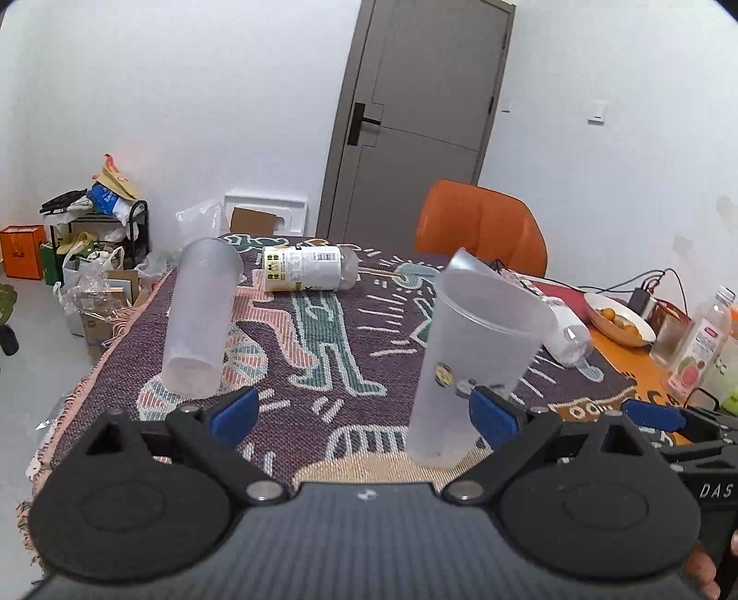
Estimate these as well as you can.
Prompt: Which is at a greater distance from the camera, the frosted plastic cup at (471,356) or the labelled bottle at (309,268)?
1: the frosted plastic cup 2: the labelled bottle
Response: 2

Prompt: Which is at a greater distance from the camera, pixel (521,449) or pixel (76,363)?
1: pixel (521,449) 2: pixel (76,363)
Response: 2

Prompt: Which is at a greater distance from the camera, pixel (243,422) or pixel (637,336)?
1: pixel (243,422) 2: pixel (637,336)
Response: 2

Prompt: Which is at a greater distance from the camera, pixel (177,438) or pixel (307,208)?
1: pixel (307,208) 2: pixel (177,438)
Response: 1

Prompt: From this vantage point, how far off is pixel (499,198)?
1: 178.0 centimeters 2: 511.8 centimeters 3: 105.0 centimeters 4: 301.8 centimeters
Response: 3

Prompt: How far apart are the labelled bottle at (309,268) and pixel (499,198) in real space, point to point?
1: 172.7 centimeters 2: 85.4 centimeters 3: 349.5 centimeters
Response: 2

